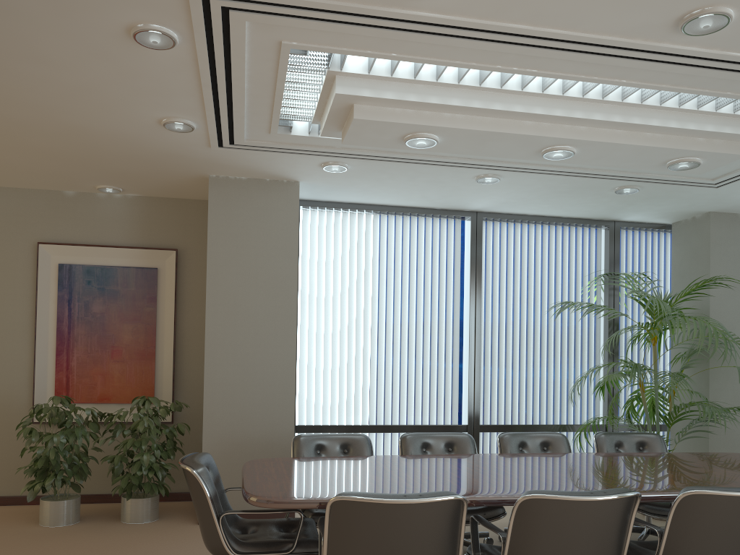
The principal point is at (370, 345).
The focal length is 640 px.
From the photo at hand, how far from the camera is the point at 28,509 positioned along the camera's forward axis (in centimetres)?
591

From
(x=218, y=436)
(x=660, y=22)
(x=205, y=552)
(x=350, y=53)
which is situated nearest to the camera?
(x=660, y=22)

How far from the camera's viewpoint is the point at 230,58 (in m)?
3.37

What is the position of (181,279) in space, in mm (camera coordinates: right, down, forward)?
(-1896, -665, 6420)

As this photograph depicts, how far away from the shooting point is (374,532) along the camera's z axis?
2.82 meters

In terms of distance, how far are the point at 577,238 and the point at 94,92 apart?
512cm

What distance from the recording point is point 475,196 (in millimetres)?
6132

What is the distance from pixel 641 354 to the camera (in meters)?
7.23

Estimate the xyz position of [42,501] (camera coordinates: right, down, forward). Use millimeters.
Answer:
(-2765, 1321, 5376)

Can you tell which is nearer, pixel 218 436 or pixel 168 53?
pixel 168 53

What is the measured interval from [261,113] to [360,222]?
2.56 meters

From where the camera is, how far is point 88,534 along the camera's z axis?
16.9 ft

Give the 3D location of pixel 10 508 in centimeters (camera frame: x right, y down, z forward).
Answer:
(-336, 152, 595)

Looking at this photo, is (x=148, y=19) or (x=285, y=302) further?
(x=285, y=302)

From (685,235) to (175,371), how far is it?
560 centimetres

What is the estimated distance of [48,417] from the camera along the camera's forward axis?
530cm

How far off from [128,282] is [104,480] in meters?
1.96

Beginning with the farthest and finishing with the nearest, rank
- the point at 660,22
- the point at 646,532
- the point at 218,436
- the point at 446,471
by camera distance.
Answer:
the point at 218,436, the point at 646,532, the point at 446,471, the point at 660,22

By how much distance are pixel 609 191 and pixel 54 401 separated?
5256 mm

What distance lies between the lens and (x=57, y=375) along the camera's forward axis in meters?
6.14

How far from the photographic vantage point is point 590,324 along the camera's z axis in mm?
7105

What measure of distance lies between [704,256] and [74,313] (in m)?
6.39

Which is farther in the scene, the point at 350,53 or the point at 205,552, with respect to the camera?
the point at 205,552
